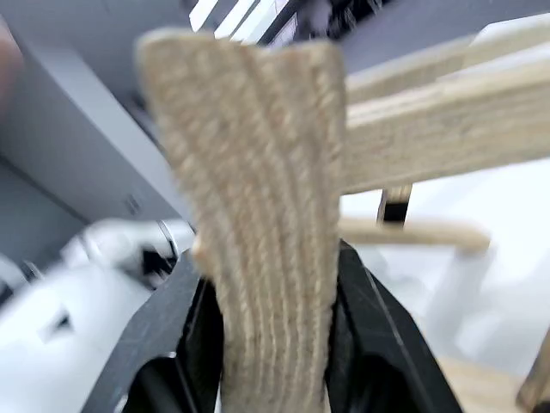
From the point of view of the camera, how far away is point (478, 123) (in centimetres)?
6.4

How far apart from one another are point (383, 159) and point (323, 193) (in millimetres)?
24

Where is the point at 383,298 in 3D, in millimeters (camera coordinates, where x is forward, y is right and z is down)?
(60, 26, 18)

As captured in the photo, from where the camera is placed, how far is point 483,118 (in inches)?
2.51

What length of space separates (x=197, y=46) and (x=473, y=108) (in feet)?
0.215

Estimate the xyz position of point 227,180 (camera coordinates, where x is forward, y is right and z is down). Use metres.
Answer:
(0.057, -0.010, -0.009)

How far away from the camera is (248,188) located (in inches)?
2.26

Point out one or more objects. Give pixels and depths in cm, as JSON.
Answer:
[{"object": "leg", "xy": [430, 138], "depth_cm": 6.7}]

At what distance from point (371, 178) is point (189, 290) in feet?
0.181

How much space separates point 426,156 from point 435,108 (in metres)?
0.011

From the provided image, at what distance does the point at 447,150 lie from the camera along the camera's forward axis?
68 millimetres

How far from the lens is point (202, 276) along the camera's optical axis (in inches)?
2.49

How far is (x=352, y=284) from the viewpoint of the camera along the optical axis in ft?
0.205

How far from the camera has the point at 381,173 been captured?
71 mm

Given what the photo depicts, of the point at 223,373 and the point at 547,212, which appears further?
the point at 547,212

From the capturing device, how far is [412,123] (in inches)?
2.61
